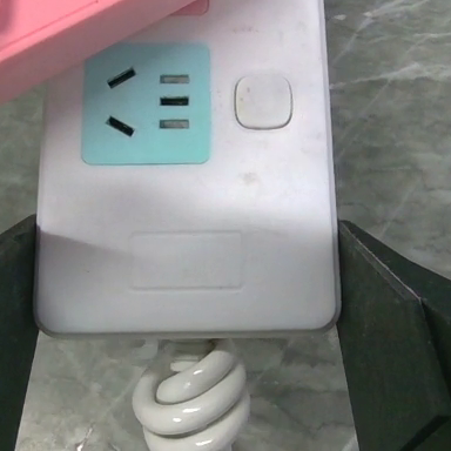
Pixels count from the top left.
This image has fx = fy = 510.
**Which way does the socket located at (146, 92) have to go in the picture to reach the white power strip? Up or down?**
down

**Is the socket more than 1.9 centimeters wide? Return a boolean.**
True

